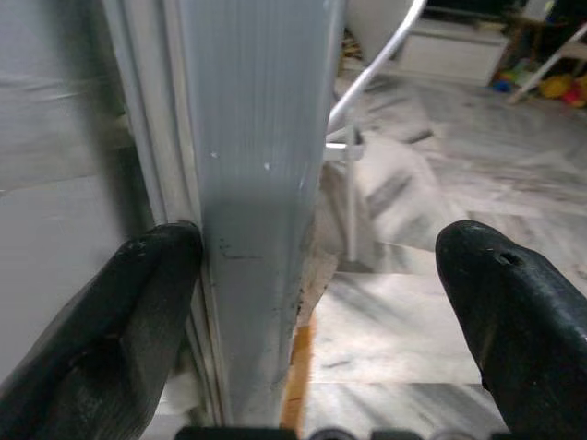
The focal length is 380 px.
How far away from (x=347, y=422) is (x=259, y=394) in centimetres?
74.3

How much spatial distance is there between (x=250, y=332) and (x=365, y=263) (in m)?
0.993

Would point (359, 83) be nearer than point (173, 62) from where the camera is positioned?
No

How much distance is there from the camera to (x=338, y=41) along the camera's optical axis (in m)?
0.074

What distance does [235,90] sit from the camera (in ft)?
0.240

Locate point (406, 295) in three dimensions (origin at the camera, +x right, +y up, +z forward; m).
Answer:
(0.309, -0.207, 1.025)

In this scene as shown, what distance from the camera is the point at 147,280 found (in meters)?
0.069

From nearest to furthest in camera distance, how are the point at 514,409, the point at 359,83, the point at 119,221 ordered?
1. the point at 514,409
2. the point at 119,221
3. the point at 359,83

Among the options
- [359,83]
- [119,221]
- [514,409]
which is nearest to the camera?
[514,409]

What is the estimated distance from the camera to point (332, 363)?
87.5 centimetres

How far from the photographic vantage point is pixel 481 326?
7.9 cm

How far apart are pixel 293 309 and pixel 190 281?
0.042 m

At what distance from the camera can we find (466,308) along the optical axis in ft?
0.283

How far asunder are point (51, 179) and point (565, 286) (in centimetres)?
10.8

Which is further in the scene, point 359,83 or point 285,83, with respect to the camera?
point 359,83

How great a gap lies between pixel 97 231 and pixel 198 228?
27mm

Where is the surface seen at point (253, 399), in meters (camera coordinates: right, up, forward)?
(-0.017, -0.077, 0.161)

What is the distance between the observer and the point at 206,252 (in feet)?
0.327

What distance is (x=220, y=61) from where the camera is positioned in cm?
7.0

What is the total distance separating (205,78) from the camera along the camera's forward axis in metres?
0.072

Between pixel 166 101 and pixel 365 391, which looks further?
pixel 365 391

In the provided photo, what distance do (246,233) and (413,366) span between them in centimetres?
91.7

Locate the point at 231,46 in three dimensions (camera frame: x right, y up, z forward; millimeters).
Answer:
(-11, 32, 69)
